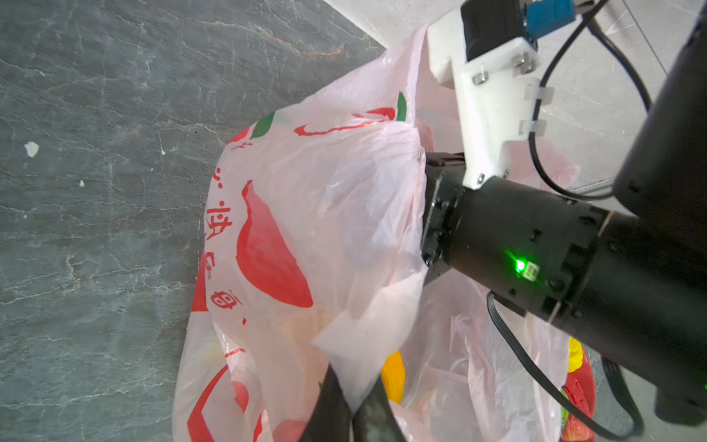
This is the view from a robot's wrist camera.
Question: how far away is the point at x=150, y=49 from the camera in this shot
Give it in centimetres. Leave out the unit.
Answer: 22.3

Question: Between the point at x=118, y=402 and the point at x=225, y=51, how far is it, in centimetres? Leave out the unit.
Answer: 29.2

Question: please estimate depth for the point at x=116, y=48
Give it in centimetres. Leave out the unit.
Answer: 21.0

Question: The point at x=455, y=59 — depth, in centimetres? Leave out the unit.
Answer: 12.6

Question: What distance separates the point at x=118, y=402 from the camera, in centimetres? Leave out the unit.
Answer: 15.7

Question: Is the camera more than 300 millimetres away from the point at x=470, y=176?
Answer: no

